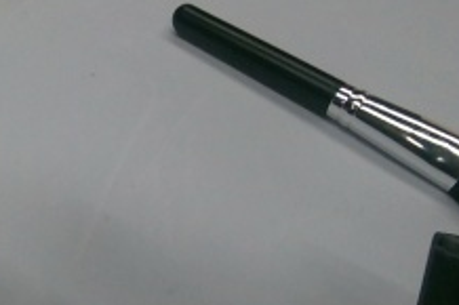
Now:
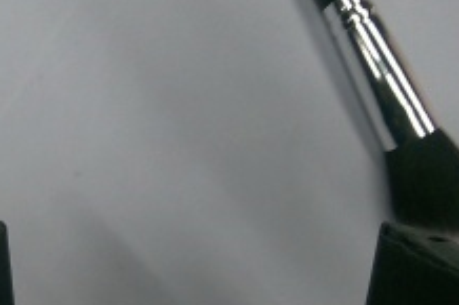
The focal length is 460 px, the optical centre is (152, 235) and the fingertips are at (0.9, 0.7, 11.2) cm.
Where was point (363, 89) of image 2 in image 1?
[395, 150]
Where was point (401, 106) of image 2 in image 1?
[438, 146]
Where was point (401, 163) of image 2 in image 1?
out of view
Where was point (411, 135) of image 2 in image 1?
out of view
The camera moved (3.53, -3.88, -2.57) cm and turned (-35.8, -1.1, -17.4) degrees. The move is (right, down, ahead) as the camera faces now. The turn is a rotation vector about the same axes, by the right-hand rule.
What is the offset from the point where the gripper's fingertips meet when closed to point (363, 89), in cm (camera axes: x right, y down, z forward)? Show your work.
Match in image 1: (395, 150)
Lens distortion: small
With the camera's turn undone = (395, 150) rotated by (35.8, 1.1, 17.4) degrees = (563, -114)
Parallax in y = -114 − 89 = -203 px
Pixels from centre = -114 − 235 = -349 px
Depth = (focal length × move down − pixels from centre × move ahead) / parallax = (460 × (-3.88) − (-349) × (-2.57)) / (-203) = (-1784.8 − 896.93) / (-203) = -2681.73 / (-203) = 13.2 cm
Right of the camera = (x − centre x) × depth / focal length = (363 − 152) × 13.2 / 460 = 6.1 cm
Down from the camera = (y − centre y) × depth / focal length = (89 − 235) × 13.2 / 460 = -4.2 cm
From the fingertips = (right, down, depth) − fingertips = (6.1, -4.2, 13.2) − (0.9, 0.7, 11.2) = (5.2, -4.9, 2.0) cm
Between the fingers? no
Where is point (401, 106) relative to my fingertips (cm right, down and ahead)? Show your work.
Match in image 1: (438, 146)
Lens distortion: small
With the camera's turn undone = (438, 146) rotated by (35.8, 1.1, 17.4) degrees = (618, -100)
Parallax in x = 618 − 401 = 217 px
Pixels from centre = 618 − 152 = 466 px
Depth = (focal length × move right − pixels from centre × move ahead) / parallax = (460 × 3.53 − 466 × (-2.57)) / 217 = (1623.8 − (-1197.62)) / 217 = 2821.42 / 217 = 13.0 cm
Right of the camera = (x − centre x) × depth / focal length = (401 − 152) × 13.0 / 460 = 7.0 cm
Down from the camera = (y − centre y) × depth / focal length = (106 − 235) × 13.0 / 460 = -3.6 cm
From the fingertips = (right, down, depth) − fingertips = (7.0, -3.6, 13.0) − (0.9, 0.7, 11.2) = (6.1, -4.3, 1.8) cm
Between the fingers? no
